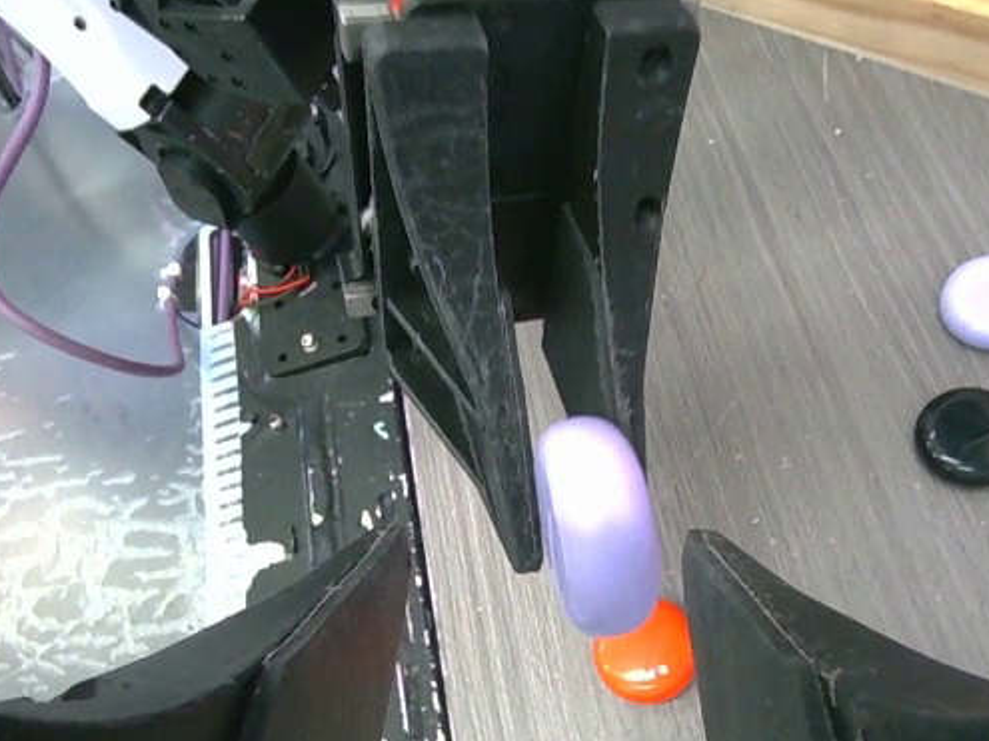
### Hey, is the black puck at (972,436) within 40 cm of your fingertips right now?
Yep.

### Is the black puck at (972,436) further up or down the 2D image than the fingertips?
Up.

